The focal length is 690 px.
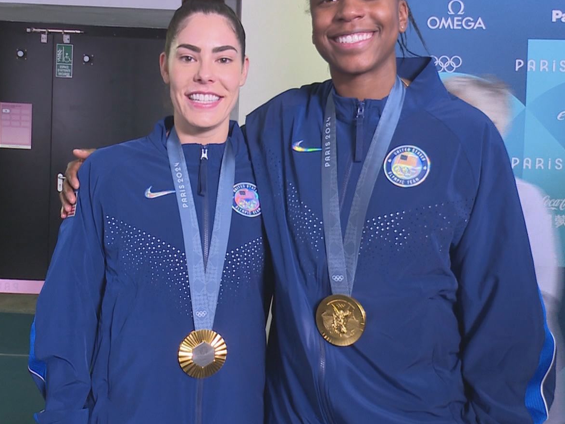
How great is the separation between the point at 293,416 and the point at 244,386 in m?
0.13

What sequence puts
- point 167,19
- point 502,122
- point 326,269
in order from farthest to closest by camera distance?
point 167,19, point 502,122, point 326,269

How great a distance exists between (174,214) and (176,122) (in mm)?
246

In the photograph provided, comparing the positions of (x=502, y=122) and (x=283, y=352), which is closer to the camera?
(x=283, y=352)

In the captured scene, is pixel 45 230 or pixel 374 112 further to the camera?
pixel 45 230

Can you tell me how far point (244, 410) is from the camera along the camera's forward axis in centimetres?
152

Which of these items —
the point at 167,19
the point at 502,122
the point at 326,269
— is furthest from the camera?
the point at 167,19

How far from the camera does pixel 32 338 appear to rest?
1.57 meters

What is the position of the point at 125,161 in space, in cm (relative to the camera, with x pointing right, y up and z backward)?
(-37, 12, -160)

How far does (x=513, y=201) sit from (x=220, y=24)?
0.77 meters

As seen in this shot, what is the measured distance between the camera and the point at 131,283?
5.06ft

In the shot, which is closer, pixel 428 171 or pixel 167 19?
pixel 428 171

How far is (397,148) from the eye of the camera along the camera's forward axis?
1.51m

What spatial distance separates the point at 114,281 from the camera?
1560 millimetres

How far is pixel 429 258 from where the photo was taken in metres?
1.46

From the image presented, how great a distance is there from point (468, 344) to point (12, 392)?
11.0 feet

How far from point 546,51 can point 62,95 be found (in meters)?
5.06

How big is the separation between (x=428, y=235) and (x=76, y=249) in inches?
30.6

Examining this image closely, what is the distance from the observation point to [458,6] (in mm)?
2982

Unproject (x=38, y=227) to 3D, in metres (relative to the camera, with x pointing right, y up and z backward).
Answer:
(-2.50, -0.16, -6.96)

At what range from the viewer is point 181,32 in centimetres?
163

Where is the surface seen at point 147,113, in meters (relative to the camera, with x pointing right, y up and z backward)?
(-1.36, 0.99, -6.87)

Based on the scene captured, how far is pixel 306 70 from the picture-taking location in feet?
13.5
